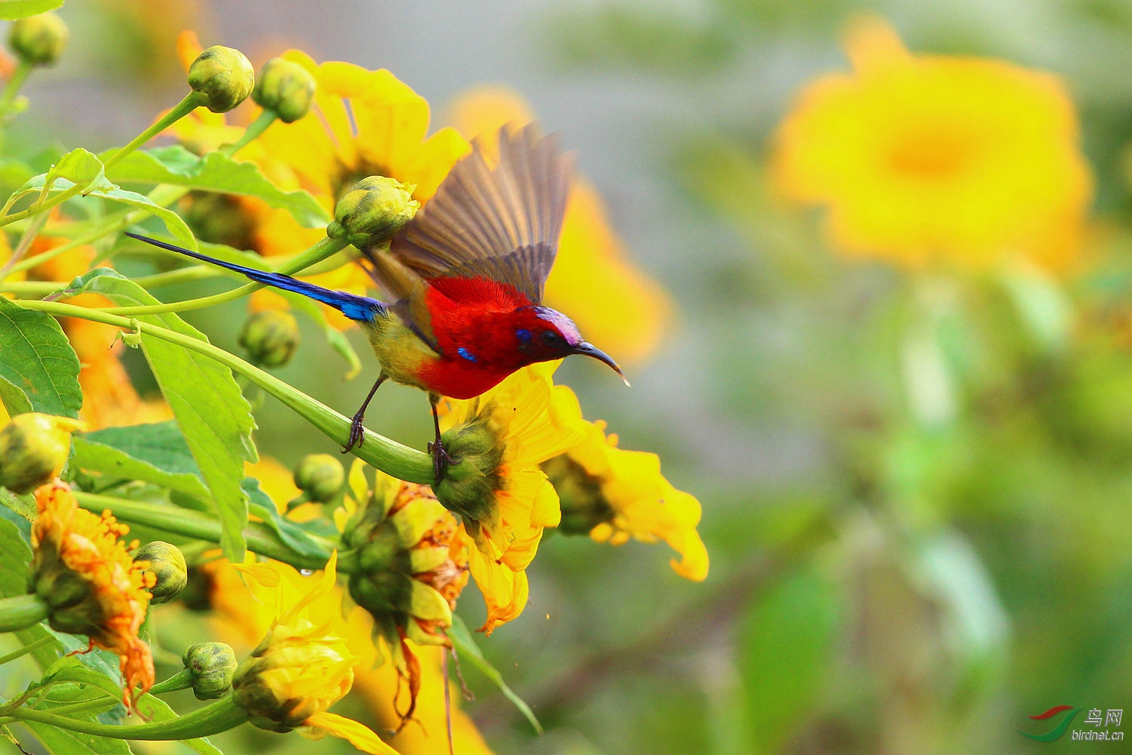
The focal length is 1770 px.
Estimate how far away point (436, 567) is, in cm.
50.4
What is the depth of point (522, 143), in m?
0.51
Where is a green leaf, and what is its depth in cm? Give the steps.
Pixel: (195, 406)
Endpoints: (104, 269), (242, 558)
Size in the image = sqrt((242 - 104)^2 + (558 - 269)^2) = 320 px
Actual size: about 8.1 cm
Distance from the camera = focal length * actual size / size in the image = 1770 * 8.1 / 320 = 44.8 cm
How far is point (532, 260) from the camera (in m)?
0.54
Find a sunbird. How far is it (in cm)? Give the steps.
Pixel: (463, 281)
Endpoints: (344, 451), (568, 186)
Size in the image = sqrt((568 - 344)^2 + (451 - 186)^2) = 347 px
Actual size: about 10.2 cm
Distance from the camera = focal length * actual size / size in the image = 1770 * 10.2 / 347 = 52.0 cm
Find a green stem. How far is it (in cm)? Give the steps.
Pixel: (280, 390)
Endpoints: (15, 303), (459, 479)
Size in the image = sqrt((459 - 15)^2 + (479 - 303)^2) = 478 px
Actual size: about 11.8 cm
Distance from the camera = focal length * actual size / size in the image = 1770 * 11.8 / 478 = 43.7 cm
